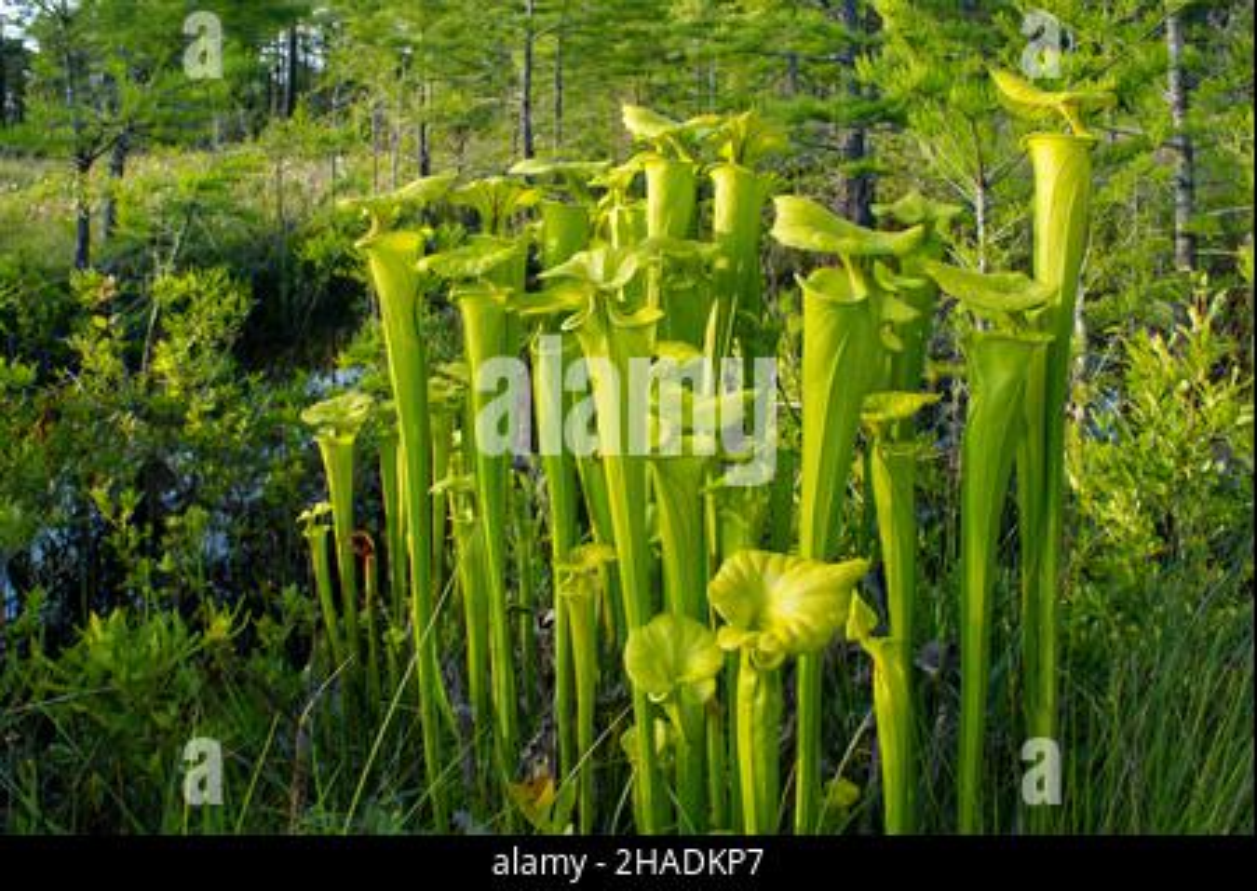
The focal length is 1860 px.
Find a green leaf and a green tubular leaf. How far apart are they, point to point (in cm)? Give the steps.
Green leaf: pixel (780, 601), depth ≈ 145.9 cm
Green tubular leaf: pixel (414, 462), depth ≈ 184.1 cm
Difference across the image ≈ 34.7 cm
Depth difference = 184.1 − 145.9 = 38.2 cm
Distance = √(difference across the image² + depth difference²) = √(34.7² + 38.2²) = 51.6 cm
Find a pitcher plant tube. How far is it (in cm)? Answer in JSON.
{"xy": [1048, 370], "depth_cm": 160.4}
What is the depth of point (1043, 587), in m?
1.654
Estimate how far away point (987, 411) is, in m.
1.568
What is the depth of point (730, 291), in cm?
179.9
